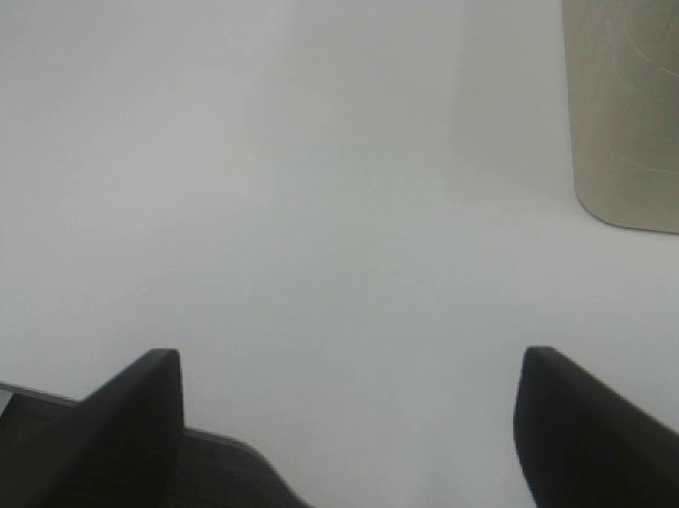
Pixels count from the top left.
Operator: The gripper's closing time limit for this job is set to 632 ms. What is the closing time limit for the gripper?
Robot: The gripper's closing time limit is 632 ms.
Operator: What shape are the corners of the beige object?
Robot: Rounded
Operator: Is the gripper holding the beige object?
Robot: No, it isn't.
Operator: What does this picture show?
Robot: A mostly bare, pale table surface with part of a beige object at the upper right and dark gripper fingers at the bottom edge.
Operator: Give me the depth of the white table located at column 323, row 185. Report lengths in m. Number only.
Robot: 0.428
Operator: Depth of the beige bin located at column 647, row 100 from the viewer, in m? Number only.
Robot: 0.319
